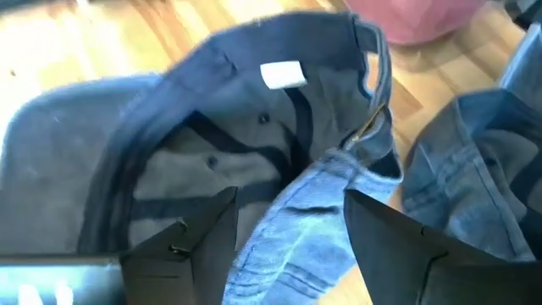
Tell me the distance between the surface at (346,158) and the surface at (174,48). Roughly is fine. 24 centimetres
Camera distance of the surface at (162,213)? Roughly is fine. 19 centimetres
Is the separation between the surface at (365,232) and the camera under 20 centimetres? yep
